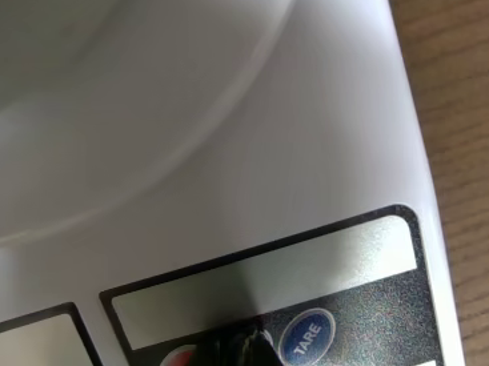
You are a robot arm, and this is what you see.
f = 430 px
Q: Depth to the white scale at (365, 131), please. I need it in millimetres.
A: The depth is 87 mm.
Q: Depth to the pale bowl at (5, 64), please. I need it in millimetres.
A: The depth is 80 mm.
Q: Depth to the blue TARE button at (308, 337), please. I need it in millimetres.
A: The depth is 95 mm.
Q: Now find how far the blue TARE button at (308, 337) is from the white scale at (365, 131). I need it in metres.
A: Estimated: 0.046 m.
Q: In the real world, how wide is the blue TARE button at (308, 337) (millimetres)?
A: It measures about 11 mm.
